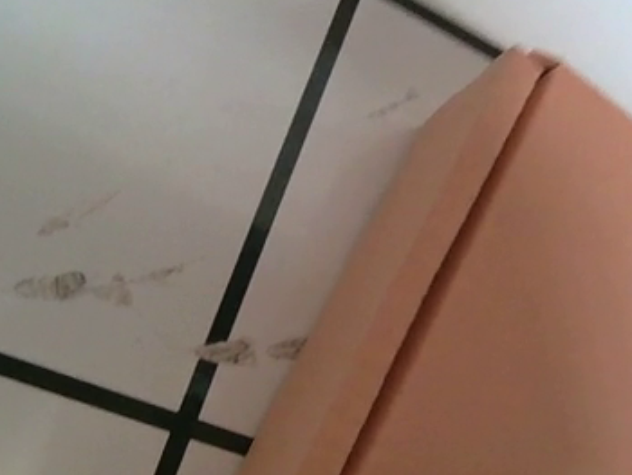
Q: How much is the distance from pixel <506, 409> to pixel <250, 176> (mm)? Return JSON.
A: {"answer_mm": 68}
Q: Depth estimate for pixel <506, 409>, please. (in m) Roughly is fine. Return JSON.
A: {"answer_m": 0.11}
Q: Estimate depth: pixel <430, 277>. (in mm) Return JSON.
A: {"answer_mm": 110}
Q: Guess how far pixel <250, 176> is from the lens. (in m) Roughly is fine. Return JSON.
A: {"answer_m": 0.14}
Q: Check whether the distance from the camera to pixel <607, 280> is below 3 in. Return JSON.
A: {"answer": false}
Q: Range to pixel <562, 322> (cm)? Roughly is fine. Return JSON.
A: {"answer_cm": 11}
